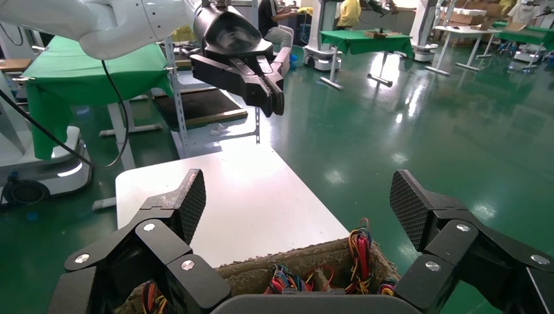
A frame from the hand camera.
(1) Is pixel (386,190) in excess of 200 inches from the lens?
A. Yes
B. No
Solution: B. No
